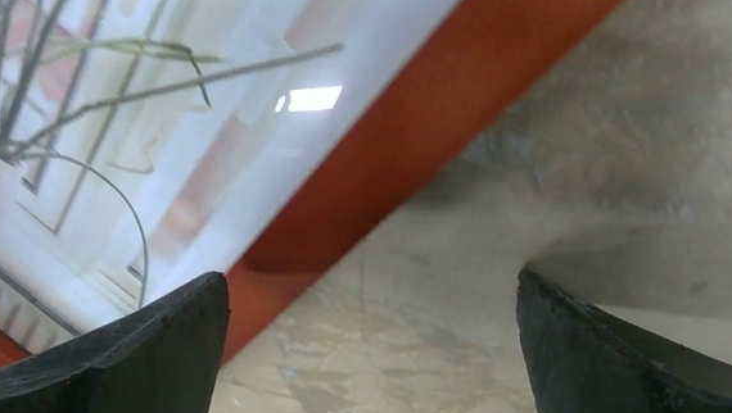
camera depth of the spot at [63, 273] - 21.4 centimetres
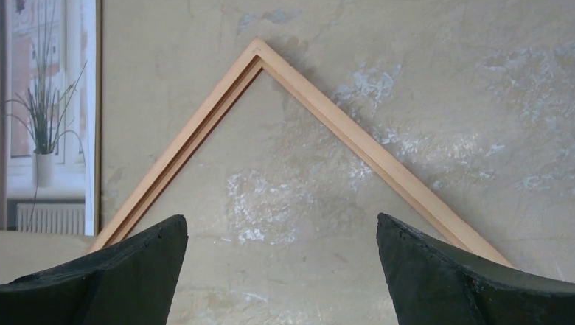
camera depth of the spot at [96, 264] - 8.3 centimetres
